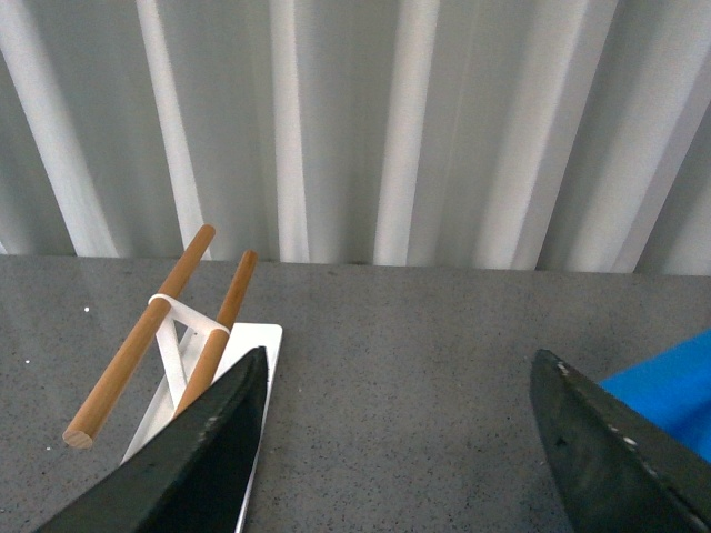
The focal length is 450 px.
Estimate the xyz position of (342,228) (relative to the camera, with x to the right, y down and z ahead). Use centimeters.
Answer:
(-1.8, -6.6, 64.6)

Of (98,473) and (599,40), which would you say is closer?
(98,473)

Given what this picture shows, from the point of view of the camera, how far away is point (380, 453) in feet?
1.262

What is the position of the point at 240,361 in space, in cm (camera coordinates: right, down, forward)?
(-2.4, 1.9, 9.3)

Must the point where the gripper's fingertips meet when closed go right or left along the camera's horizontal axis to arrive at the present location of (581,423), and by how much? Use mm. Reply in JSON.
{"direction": "right", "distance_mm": 32}

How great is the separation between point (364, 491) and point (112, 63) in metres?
0.557

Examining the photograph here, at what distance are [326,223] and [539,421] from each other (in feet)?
1.804

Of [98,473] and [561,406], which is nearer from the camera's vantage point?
[561,406]

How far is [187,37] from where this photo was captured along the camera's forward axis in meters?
0.486

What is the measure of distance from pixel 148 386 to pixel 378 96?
0.426 metres

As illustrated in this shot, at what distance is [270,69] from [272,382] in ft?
1.209

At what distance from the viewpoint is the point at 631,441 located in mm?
69

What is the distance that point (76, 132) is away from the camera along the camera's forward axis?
54.9 centimetres

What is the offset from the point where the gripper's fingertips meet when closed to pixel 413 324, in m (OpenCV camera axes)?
(0.063, 0.042, 0.446)

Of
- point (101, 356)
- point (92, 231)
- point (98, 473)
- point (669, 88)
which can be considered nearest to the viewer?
point (98, 473)

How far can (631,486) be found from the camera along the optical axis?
6.9 centimetres

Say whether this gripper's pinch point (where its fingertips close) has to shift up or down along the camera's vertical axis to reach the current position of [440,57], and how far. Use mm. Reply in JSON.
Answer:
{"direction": "up", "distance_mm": 272}

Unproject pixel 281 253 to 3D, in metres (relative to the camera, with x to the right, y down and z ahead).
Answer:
(-0.112, -0.030, 0.673)

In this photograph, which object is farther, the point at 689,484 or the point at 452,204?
the point at 452,204

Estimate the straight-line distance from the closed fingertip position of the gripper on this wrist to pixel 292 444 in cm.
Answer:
32.1

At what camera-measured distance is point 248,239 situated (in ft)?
2.226

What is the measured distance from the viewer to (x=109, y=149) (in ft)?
1.921

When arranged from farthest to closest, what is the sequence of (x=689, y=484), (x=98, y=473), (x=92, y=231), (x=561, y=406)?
1. (x=92, y=231)
2. (x=98, y=473)
3. (x=561, y=406)
4. (x=689, y=484)

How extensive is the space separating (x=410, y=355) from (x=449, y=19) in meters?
0.378

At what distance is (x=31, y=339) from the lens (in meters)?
0.493

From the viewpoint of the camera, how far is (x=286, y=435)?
396mm

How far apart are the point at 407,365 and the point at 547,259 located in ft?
1.155
